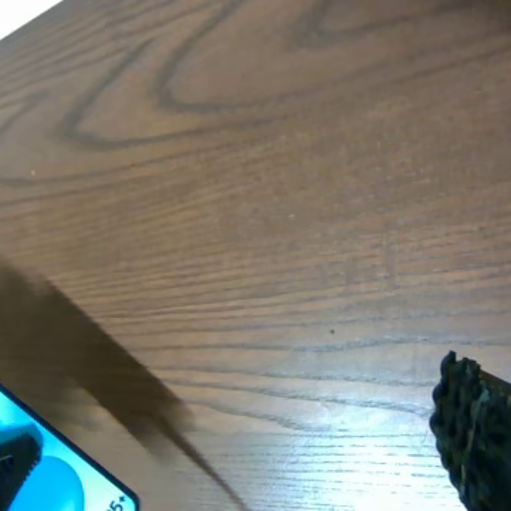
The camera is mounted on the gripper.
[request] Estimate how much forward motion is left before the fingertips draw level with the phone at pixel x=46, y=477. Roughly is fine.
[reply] It's 138 mm.
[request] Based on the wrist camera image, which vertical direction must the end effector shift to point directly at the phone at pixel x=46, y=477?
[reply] Camera frame says down.
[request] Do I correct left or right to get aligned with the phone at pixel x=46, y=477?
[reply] I'd say left.
